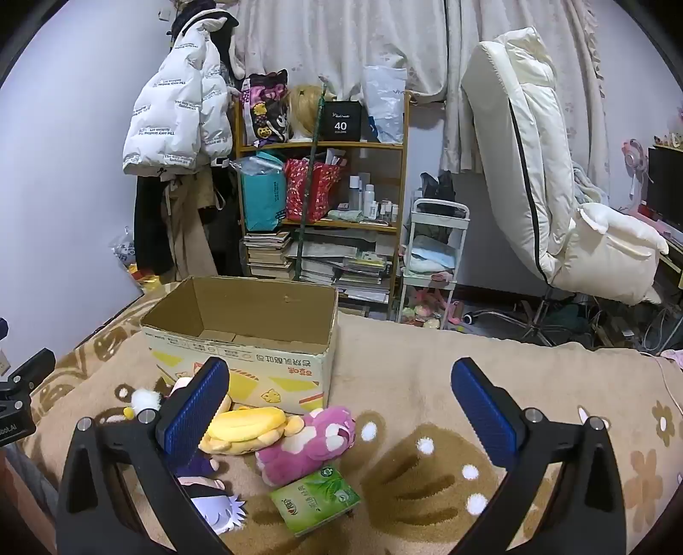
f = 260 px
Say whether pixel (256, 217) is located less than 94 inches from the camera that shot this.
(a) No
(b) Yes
(b)
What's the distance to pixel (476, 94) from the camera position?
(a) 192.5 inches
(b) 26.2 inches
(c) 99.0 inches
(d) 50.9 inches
(b)
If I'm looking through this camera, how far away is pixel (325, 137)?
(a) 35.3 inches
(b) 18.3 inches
(a)
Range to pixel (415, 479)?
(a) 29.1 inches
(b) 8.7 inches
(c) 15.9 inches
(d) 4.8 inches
(b)
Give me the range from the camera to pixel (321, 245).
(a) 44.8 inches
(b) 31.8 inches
(a)
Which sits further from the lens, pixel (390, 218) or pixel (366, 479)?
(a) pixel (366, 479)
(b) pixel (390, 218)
(b)
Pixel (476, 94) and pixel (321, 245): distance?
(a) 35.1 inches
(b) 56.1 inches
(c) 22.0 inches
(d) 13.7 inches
(a)
